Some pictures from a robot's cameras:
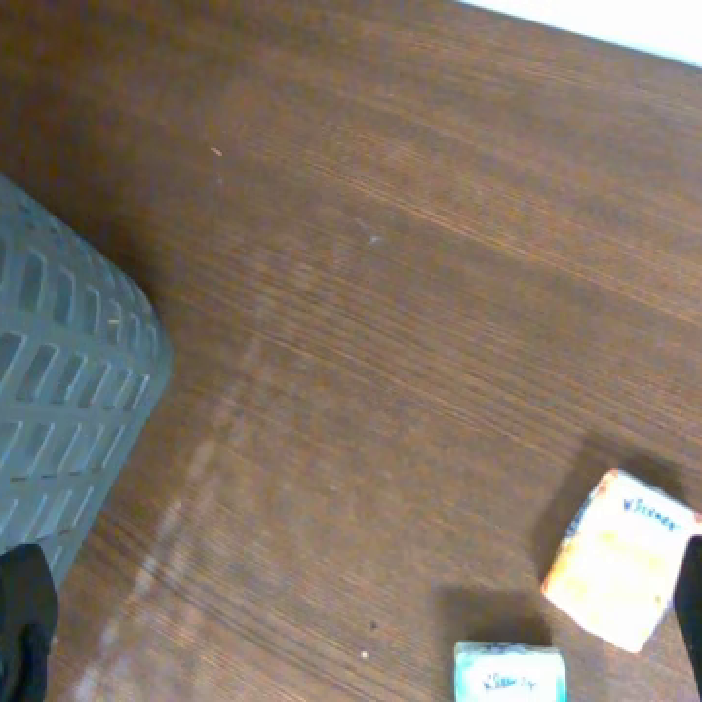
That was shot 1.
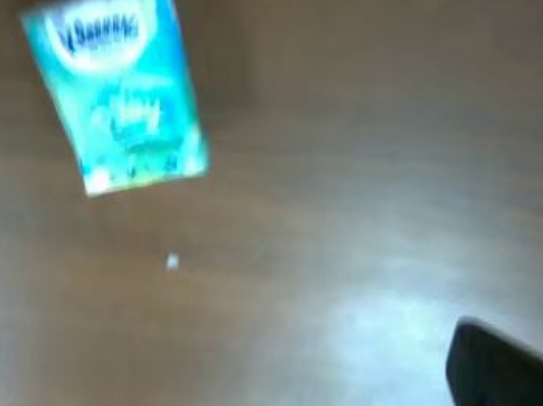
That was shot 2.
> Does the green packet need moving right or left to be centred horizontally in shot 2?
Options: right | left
right
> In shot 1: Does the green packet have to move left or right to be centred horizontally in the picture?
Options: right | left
left
